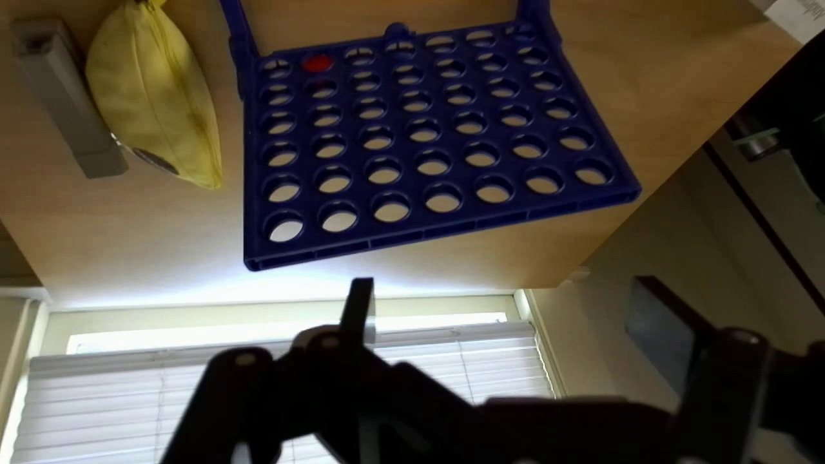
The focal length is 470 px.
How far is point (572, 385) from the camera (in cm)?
87.8
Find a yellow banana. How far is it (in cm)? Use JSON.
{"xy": [155, 97], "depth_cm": 41.6}
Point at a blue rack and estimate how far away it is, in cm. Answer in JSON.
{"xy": [443, 112], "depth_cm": 34.9}
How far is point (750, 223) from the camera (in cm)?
114.1
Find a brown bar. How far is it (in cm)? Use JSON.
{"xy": [72, 107], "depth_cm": 41.2}
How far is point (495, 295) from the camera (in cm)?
102.9
